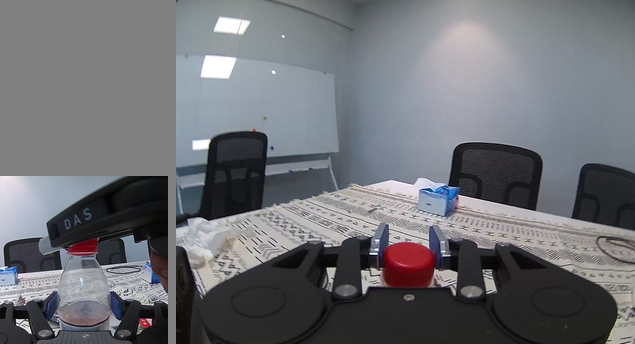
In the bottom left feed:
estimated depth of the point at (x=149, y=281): 0.52 metres.
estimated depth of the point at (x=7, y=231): 1.34 metres.
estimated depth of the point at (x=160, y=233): 0.08 metres.
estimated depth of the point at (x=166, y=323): 0.06 metres.
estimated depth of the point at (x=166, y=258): 0.09 metres.
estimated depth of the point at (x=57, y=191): 1.49 metres.
